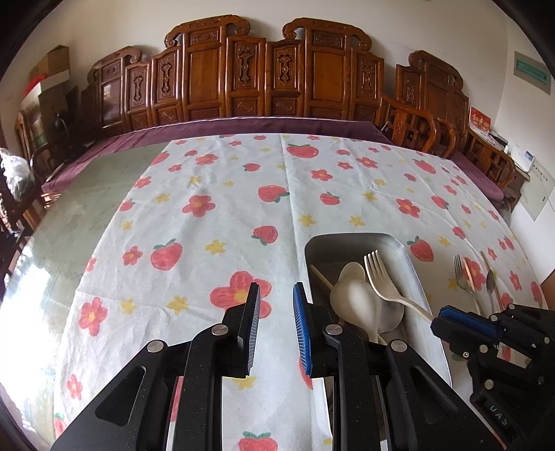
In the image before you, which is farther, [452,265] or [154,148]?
[154,148]

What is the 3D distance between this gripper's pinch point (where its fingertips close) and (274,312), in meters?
0.101

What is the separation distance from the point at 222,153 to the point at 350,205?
1.045 feet

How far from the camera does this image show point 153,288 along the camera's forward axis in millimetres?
230

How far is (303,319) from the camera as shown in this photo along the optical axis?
0.090m

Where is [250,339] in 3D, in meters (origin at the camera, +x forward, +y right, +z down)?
(0.080, -0.011, 0.042)

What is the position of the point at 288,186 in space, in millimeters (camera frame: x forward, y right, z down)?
(379, 20, -90)

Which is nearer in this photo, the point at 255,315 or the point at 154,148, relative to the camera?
the point at 255,315

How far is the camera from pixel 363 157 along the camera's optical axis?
485 millimetres

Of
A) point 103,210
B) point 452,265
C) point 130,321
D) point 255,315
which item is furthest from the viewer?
point 103,210

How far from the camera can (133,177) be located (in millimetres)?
409

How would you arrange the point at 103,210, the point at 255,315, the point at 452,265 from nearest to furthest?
the point at 255,315 → the point at 452,265 → the point at 103,210

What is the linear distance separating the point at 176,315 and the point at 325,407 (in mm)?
179

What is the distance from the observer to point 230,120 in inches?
38.77

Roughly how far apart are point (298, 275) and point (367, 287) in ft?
0.286

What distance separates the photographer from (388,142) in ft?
2.839

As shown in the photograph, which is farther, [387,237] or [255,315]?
[387,237]

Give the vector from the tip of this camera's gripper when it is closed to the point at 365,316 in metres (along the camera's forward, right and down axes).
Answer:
(0.049, 0.084, 0.041)

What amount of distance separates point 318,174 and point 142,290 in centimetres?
36.9

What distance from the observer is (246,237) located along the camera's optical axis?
29.2 cm

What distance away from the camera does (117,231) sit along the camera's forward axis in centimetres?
29.1

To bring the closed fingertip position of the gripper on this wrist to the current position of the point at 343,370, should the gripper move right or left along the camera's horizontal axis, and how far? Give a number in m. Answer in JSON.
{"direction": "right", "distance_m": 0.022}

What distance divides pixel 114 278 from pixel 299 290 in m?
0.270

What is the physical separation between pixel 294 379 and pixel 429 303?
198 millimetres

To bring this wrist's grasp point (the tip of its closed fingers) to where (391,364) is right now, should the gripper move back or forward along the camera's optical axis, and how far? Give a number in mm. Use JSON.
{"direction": "back", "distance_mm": 72}

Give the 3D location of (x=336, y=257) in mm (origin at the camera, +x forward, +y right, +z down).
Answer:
(247, 71, 26)

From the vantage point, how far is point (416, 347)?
0.172 metres
